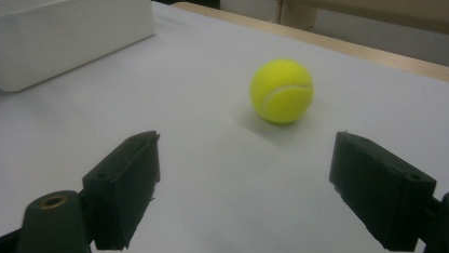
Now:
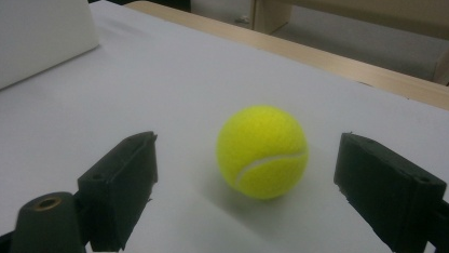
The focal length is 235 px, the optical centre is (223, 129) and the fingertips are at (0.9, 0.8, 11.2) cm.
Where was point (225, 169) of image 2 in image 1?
[255, 99]
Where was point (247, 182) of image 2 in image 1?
[271, 104]
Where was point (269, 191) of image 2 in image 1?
[284, 111]
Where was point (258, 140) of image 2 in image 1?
[279, 76]
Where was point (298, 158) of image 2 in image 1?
[305, 89]
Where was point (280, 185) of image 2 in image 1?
[292, 106]
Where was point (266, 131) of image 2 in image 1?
[284, 70]
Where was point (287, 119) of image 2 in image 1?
[299, 65]
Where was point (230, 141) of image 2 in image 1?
[260, 78]
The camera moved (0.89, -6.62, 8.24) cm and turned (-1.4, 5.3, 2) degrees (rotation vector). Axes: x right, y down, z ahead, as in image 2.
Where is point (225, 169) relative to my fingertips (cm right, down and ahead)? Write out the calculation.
In image 1: (255, 99)
Lens distortion: small
Corrected for the turn = (255, 99) rotated by (1.4, -5.3, -2) degrees = (232, 93)
Shift in y = 93 - 169 = -76 px
Pixels from centre = 93 - 129 = -36 px
Depth = (focal length * move down - pixels from centre * move ahead) / shift = (235 * (-6.62) - (-36) * 8.24) / (-76) = (-1555.7 - (-296.64)) / (-76) = -1259.06 / (-76) = 16.6 cm
Right of the camera = (x - centre x) * depth / focal length = (225 - 223) * 16.6 / 235 = 0.1 cm
Down from the camera = (y - centre y) * depth / focal length = (169 - 129) * 16.6 / 235 = 2.8 cm
Offset = (right, down, depth) - fingertips = (0.1, 2.8, 16.6) - (0.9, 0.8, 11.2) = (-0.8, 2.0, 5.4) cm
Between the fingers? no
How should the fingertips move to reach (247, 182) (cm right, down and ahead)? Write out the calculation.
In image 1: (271, 104)
Lens distortion: small
Corrected for the turn = (271, 104) rotated by (1.4, -5.3, -2) degrees = (248, 97)
Shift in y = 97 - 182 = -85 px
Pixels from centre = 97 - 129 = -32 px
Depth = (focal length * move down - pixels from centre * move ahead) / shift = (235 * (-6.62) - (-32) * 8.24) / (-85) = (-1555.7 - (-263.68)) / (-85) = -1292.02 / (-85) = 15.2 cm
Right of the camera = (x - centre x) * depth / focal length = (247 - 223) * 15.2 / 235 = 1.6 cm
Down from the camera = (y - centre y) * depth / focal length = (182 - 129) * 15.2 / 235 = 3.4 cm
Offset = (right, down, depth) - fingertips = (1.6, 3.4, 15.2) - (0.9, 0.8, 11.2) = (0.7, 2.6, 4.0) cm
Between the fingers? no
